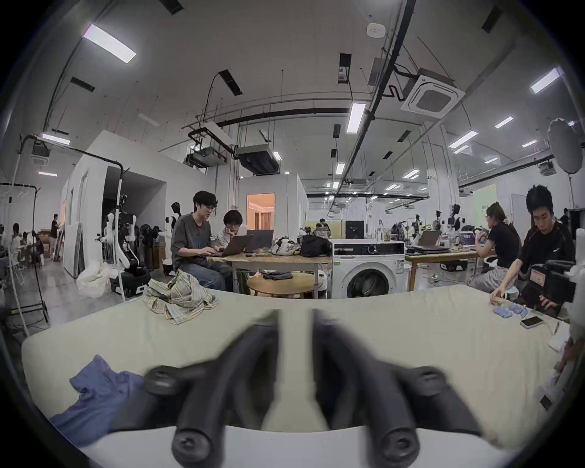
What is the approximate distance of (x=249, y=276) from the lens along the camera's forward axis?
1.806 meters

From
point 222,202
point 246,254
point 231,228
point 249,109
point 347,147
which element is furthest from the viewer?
point 347,147

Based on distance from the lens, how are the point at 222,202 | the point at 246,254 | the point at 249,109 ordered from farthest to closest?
the point at 222,202, the point at 249,109, the point at 246,254

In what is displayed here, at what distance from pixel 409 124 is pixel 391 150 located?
236.1 centimetres

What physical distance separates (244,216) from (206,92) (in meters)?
4.533

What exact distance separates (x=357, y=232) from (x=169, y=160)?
294.25 inches

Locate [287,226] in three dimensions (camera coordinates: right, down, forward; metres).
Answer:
(-0.190, -0.281, 6.226)

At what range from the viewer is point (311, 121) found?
5579mm

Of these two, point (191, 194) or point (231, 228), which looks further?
point (191, 194)

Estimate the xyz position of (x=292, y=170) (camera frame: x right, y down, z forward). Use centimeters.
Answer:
(1.0, -310.6, 807.5)

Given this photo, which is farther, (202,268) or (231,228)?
(231,228)

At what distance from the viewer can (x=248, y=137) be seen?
6133mm

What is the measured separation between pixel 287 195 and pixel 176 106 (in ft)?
16.992

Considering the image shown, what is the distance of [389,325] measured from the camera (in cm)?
53.8

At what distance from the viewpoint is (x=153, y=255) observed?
3.467 meters

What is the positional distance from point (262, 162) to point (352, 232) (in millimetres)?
4693

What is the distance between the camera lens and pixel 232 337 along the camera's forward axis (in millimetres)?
495

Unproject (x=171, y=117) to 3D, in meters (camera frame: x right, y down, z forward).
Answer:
(-4.359, -4.225, 4.275)

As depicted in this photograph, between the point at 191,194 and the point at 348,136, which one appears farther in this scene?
the point at 348,136

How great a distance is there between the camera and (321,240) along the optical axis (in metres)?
1.341

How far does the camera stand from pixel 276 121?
5519mm

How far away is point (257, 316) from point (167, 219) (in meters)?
3.328

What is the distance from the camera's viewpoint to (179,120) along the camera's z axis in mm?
4566
